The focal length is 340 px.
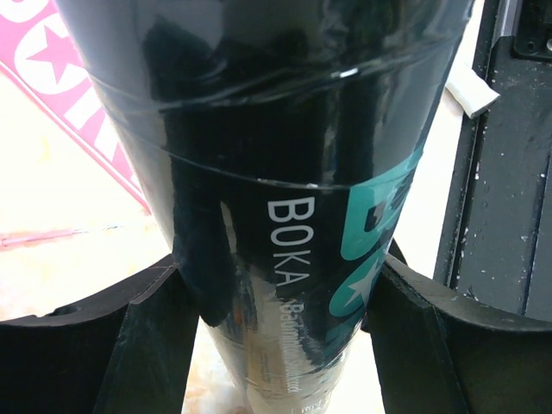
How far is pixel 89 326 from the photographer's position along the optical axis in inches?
2.45

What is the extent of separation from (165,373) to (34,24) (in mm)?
473

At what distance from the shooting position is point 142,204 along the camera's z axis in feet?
1.197

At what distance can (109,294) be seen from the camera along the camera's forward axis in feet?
0.287

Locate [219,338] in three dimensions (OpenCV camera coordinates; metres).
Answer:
(-0.021, 0.046, 0.118)

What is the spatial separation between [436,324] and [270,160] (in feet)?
0.174

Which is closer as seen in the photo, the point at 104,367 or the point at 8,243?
the point at 104,367

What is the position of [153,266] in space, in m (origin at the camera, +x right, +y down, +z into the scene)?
(-0.042, 0.020, 0.111)

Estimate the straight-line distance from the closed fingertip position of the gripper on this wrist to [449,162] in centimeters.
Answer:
25.8

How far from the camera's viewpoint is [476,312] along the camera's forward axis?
7.5 centimetres

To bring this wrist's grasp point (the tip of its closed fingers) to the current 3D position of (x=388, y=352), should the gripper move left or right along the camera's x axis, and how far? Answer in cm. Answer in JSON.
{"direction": "right", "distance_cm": 3.5}

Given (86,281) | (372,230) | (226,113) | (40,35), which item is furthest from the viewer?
(40,35)

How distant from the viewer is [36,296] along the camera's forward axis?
369 mm

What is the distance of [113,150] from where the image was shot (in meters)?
0.367

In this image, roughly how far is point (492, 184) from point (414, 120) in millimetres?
317

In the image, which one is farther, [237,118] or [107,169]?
[107,169]

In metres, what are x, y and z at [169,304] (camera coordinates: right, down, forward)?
(-0.034, 0.030, 0.103)

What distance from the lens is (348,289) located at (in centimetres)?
9.4

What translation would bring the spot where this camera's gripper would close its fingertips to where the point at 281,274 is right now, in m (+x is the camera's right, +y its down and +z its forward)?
(-0.001, -0.003, -0.067)

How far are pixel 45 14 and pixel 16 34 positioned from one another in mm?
41

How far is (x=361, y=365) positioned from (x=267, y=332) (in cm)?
25.9

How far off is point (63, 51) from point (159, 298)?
422 millimetres

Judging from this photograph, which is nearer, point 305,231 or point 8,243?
point 305,231

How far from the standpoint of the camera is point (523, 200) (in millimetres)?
318

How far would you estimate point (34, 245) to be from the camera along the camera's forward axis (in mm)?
378

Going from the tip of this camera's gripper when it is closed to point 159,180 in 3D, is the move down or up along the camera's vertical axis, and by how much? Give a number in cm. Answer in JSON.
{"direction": "up", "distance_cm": 2.5}

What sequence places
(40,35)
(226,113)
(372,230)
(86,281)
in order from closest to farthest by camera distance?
(226,113) < (372,230) < (86,281) < (40,35)
